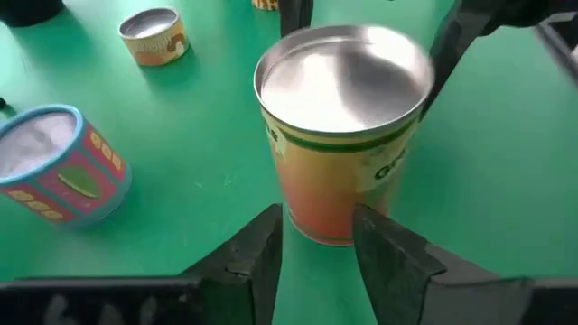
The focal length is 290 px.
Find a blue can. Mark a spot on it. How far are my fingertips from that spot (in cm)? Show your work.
Where the fingertips would meet: at (318, 216), depth: about 11.0 cm
Blue can: at (54, 171), depth: about 16.2 cm
Ahead = object depth - fingertip depth = 16.2 - 11.0 = 5.2 cm
Right of the fingertips: about -14.3 cm
Down from the fingertips: about -1.5 cm
Total distance = sqrt(ahead^2 + right^2 + down^2) = sqrt(5.2^2 + (-14.3)^2 + (-1.5)^2) = 15.3 cm
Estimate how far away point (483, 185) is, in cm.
18.6
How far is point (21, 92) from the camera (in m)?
0.306
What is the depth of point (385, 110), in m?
0.099
